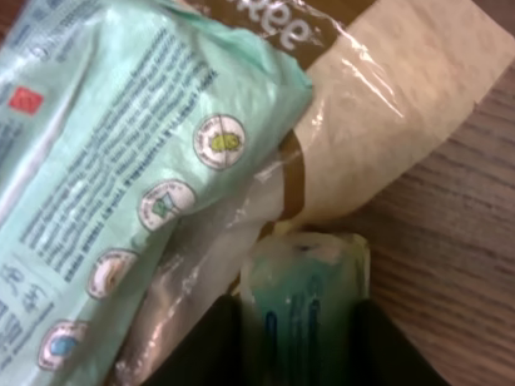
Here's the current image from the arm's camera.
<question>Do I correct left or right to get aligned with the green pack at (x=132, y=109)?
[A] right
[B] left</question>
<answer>B</answer>
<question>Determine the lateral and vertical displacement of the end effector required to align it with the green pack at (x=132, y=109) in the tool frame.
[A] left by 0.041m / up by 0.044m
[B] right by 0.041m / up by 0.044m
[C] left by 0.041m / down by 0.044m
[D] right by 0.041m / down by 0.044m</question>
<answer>A</answer>
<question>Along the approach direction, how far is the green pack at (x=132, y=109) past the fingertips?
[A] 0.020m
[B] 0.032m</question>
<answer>A</answer>
